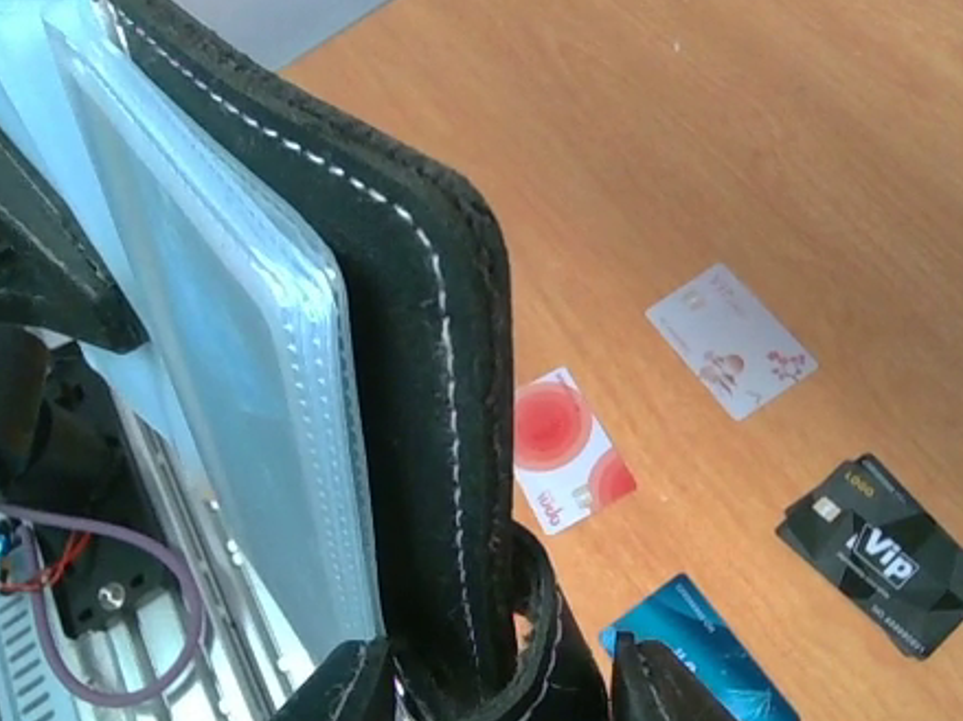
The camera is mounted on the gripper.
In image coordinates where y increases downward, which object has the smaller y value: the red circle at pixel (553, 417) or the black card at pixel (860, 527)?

the red circle

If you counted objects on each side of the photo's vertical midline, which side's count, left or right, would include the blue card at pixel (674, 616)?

right

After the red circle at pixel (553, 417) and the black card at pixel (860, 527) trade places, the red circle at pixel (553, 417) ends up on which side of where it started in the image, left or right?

right

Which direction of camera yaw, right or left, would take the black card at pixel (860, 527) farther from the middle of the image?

left

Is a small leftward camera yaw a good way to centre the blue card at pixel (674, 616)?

no

